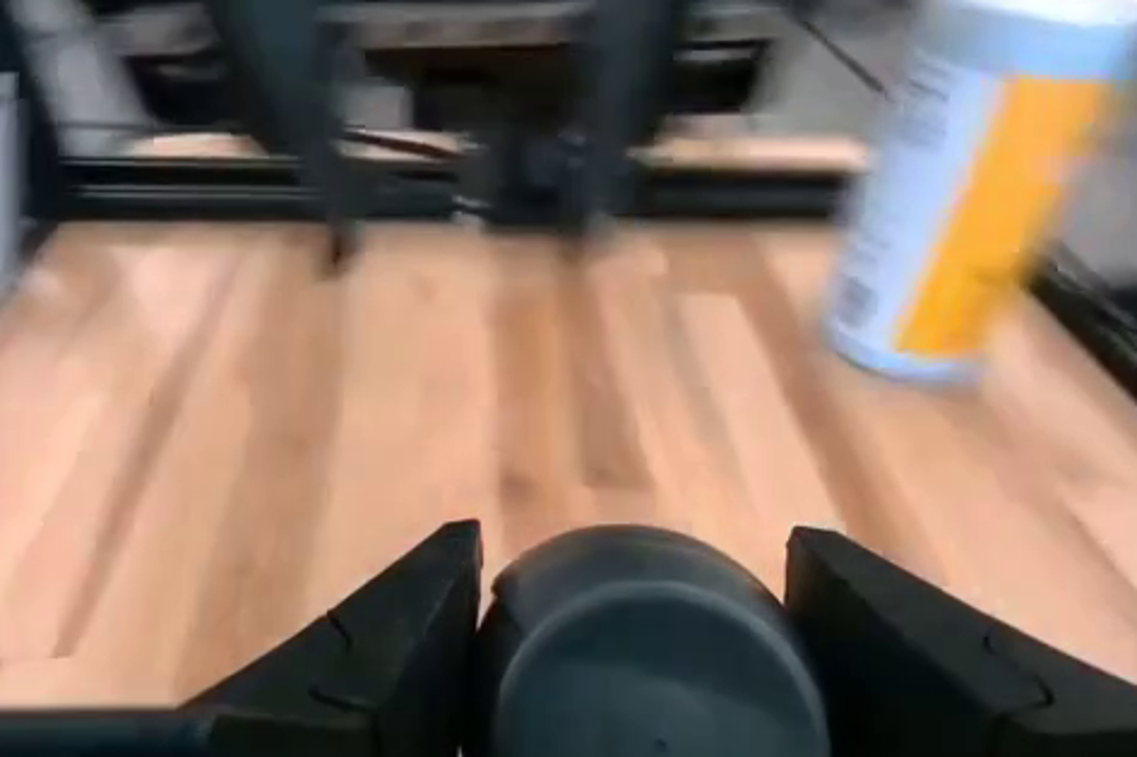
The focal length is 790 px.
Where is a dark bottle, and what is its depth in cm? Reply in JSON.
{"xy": [645, 669], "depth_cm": 7.4}
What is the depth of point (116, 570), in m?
0.354
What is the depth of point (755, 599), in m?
0.079
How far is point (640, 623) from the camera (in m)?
0.075
